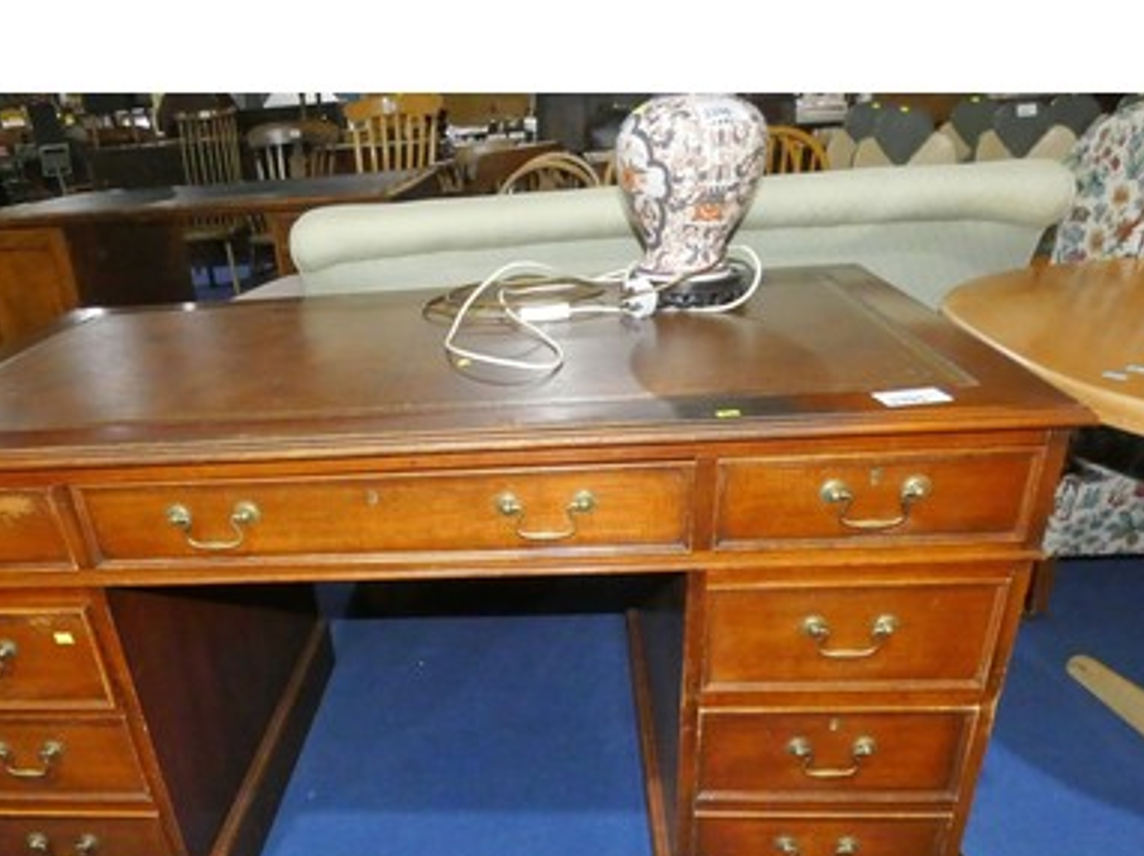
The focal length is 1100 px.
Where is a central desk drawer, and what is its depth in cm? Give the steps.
Position in the image: (393, 513)
Edge pixels: (88, 525), (687, 507)
Span in pixels = √((687 − 88)² + (525 − 507)²) = 599 px
Real span ≈ 70.4 cm
Distance from the camera = focal length × real span ÷ span in pixels = 1100 × 70.4 ÷ 599 = 129.3 cm
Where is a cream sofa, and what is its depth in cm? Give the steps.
Position in the image: (780, 231)
Edge pixels: (294, 249), (1067, 208)
Span in pixels = √((1067 − 294)² + (249 − 208)²) = 774 px
Real span ≈ 130.6 cm
Distance from the camera = focal length × real span ÷ span in pixels = 1100 × 130.6 ÷ 774 = 185.6 cm
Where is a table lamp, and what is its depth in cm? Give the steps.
Position in the image: (690, 196)
Edge pixels: (681, 303), (696, 94)
Span in pixels = √((696 − 681)² + (303 − 94)²) = 210 px
Real span ≈ 27.9 cm
Distance from the camera = focal length × real span ÷ span in pixels = 1100 × 27.9 ÷ 210 = 146.1 cm
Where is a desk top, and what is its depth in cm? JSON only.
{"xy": [432, 402], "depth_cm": 129.5}
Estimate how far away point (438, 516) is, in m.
1.285
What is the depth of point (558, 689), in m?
2.225
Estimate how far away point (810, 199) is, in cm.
180.0
